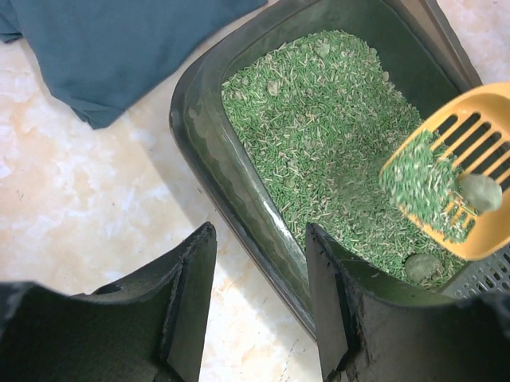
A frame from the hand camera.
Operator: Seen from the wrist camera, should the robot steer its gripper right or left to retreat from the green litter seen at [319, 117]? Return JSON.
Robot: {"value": "left"}
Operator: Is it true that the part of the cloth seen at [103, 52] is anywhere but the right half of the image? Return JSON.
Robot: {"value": "yes"}
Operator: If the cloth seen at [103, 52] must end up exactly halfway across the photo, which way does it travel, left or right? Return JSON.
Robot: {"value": "right"}
